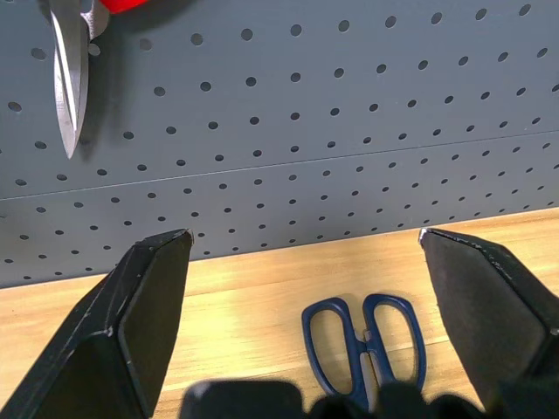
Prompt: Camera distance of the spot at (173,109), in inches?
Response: Roughly 7.3 inches.

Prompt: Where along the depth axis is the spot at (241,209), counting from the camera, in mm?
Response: Roughly 257 millimeters.

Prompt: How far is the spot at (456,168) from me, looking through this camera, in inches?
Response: Roughly 10.1 inches.

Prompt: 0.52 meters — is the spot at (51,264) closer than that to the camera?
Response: Yes.

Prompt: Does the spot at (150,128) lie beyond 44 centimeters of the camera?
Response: No.

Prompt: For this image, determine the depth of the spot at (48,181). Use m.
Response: Roughly 0.212 meters.

